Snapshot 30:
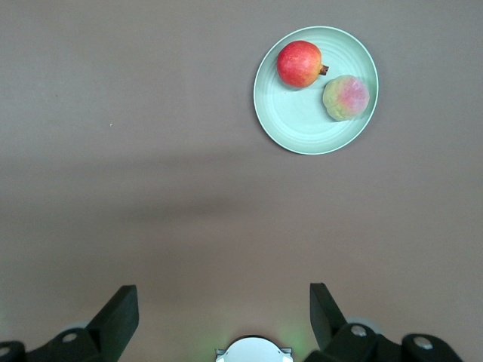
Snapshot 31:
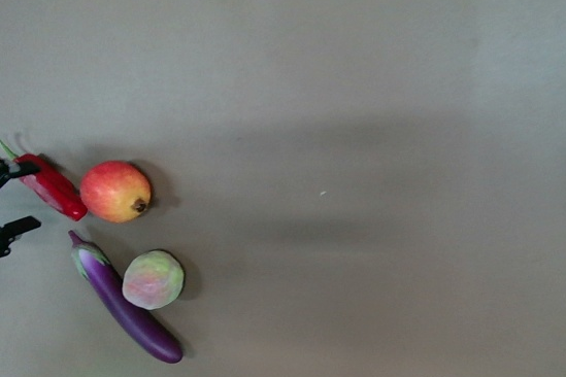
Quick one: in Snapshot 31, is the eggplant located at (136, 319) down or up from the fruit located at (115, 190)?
Down.
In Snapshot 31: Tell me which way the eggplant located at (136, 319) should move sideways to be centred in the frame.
Right.
